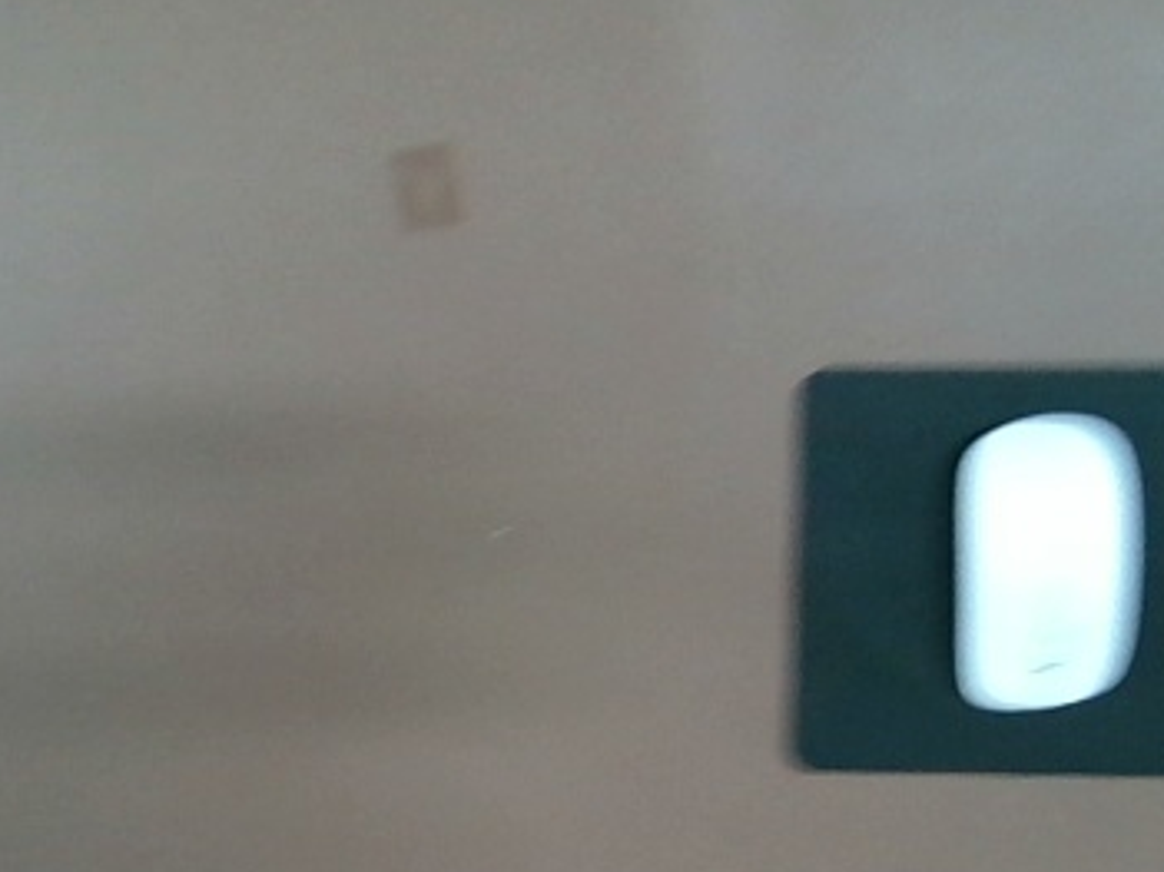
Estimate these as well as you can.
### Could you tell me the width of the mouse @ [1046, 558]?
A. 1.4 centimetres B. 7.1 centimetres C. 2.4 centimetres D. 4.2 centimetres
B. 7.1 centimetres

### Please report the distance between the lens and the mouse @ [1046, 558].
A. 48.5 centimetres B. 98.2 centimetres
A. 48.5 centimetres

